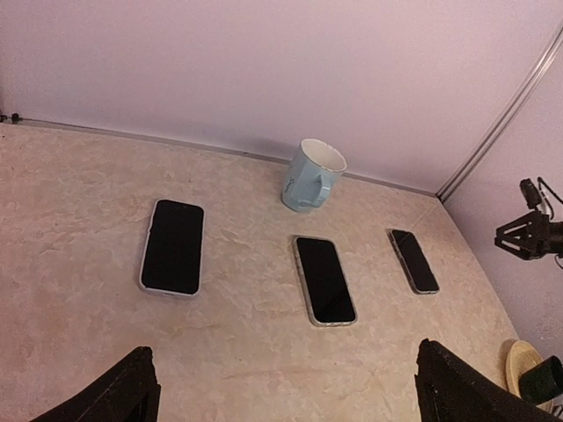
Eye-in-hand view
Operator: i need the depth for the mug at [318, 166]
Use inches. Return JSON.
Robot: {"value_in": 18.1}
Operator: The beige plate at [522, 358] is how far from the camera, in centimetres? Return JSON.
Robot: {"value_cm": 49.3}
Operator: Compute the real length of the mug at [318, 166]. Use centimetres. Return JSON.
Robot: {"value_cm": 12.5}
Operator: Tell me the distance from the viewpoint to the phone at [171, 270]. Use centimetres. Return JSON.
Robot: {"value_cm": 35.5}
